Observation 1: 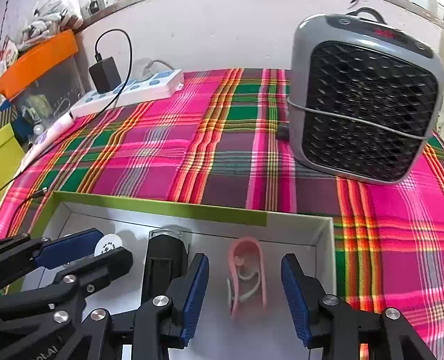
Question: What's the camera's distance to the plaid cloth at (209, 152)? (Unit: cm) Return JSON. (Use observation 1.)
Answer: {"value_cm": 21.1}

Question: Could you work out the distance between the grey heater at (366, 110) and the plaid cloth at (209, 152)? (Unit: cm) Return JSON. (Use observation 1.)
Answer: {"value_cm": 14.4}

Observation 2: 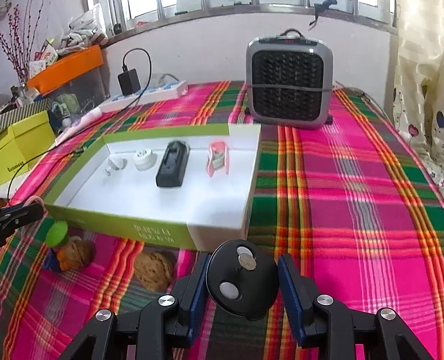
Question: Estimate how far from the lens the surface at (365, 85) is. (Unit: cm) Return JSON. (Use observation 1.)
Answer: {"value_cm": 10.4}

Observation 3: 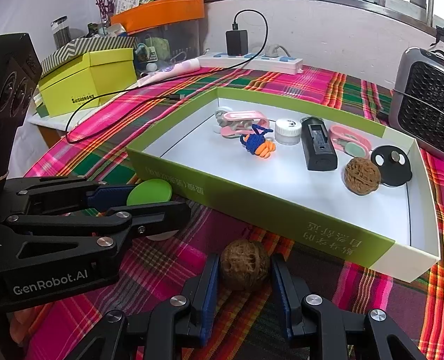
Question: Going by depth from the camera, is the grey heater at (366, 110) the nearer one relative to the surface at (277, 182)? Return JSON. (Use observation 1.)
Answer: {"value": true}

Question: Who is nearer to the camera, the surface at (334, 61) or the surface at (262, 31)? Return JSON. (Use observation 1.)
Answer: {"value": "surface at (334, 61)"}

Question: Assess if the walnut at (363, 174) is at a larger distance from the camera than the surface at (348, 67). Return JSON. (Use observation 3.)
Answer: {"value": false}

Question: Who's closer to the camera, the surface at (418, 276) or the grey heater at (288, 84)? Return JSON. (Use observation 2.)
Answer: {"value": "surface at (418, 276)"}

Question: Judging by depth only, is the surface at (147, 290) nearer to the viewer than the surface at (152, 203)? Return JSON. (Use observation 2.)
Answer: {"value": true}

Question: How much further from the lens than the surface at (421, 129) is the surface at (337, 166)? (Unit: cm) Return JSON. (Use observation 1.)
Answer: {"value_cm": 5.6}

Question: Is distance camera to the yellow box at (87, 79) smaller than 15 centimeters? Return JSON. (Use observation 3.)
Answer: {"value": false}

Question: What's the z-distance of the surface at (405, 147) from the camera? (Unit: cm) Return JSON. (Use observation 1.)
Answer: {"value_cm": 11.2}

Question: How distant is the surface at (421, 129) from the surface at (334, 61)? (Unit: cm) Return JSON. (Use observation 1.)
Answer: {"value_cm": 7.7}

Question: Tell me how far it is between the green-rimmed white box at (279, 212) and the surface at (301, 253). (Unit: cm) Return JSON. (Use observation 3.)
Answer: {"value_cm": 3.4}

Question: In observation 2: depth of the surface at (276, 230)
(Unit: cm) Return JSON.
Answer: {"value_cm": 16.9}

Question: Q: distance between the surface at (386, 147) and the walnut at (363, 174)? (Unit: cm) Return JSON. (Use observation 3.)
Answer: {"value_cm": 5.8}

